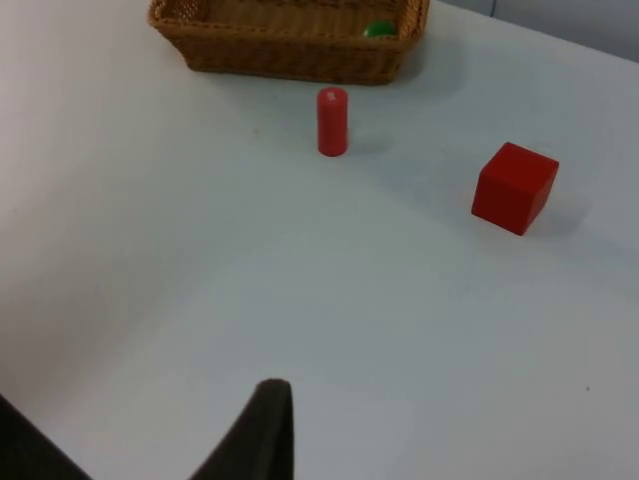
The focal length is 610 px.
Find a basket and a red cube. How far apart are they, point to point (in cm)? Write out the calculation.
Basket: at (312, 40), depth ≈ 62.0 cm
Red cube: at (515, 180), depth ≈ 49.2 cm
Offset in the image plane ≈ 22.9 cm
Depth offset = 62.0 - 49.2 = 12.8 cm
Total distance = √(offset in the image plane² + depth offset²) = √(22.9² + 12.8²) = 26.2 cm
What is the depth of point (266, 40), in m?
0.630
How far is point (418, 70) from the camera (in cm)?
69.2
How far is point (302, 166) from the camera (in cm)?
59.1
